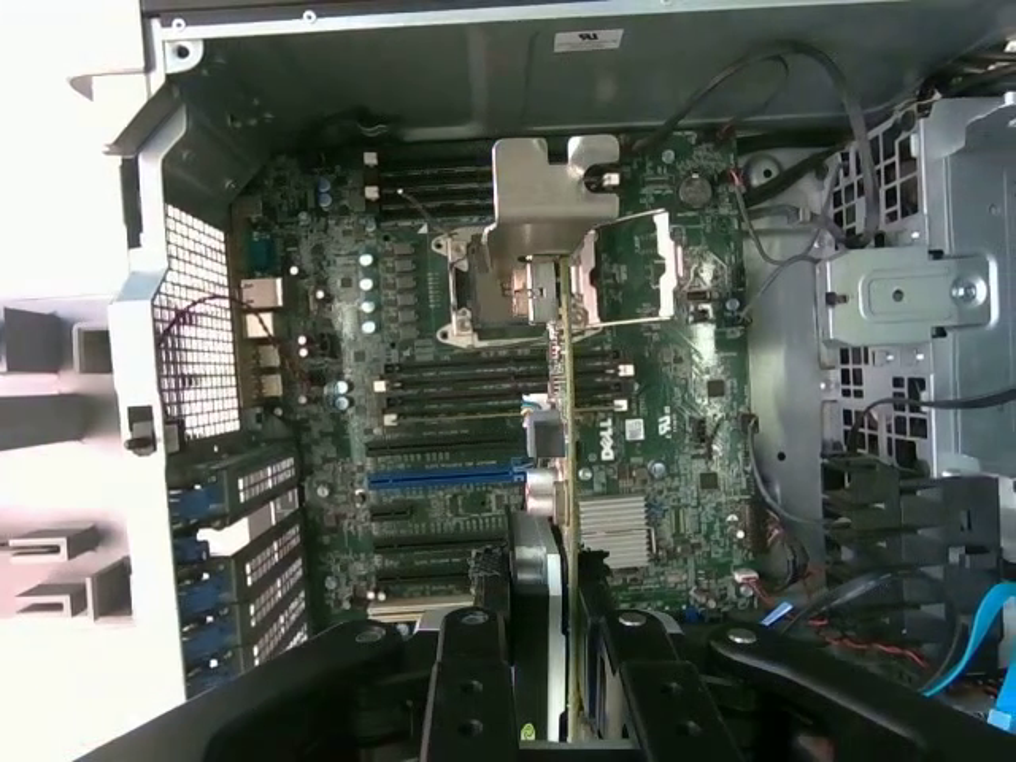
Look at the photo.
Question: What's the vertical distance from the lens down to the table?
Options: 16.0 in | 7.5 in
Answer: 16.0 in

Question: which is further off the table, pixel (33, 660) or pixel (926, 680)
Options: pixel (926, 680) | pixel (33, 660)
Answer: pixel (926, 680)

